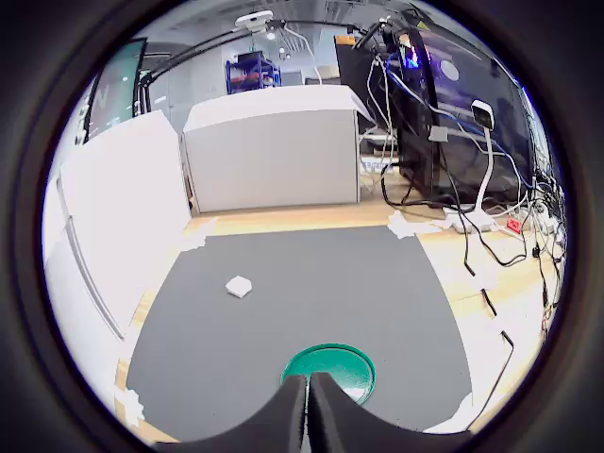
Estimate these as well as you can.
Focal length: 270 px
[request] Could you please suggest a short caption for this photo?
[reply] Robot gripper over a tabletop workspace
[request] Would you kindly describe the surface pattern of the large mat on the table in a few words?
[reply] Plain grey, with no obvious pattern
[request] Range to the spot at 400,258, in meters? A rough figure will do.
[reply] 0.35
[request] Depth estimate for the point at 238,286, please. Answer in meters. A rough figure will do.
[reply] 0.33
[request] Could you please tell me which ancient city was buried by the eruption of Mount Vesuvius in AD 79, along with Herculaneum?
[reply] Pompeii
[request] please estimate depth for the spot at 110,162
Answer in meters. A rough figure will do.
[reply] 0.24
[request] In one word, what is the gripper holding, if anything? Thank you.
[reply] Nothing
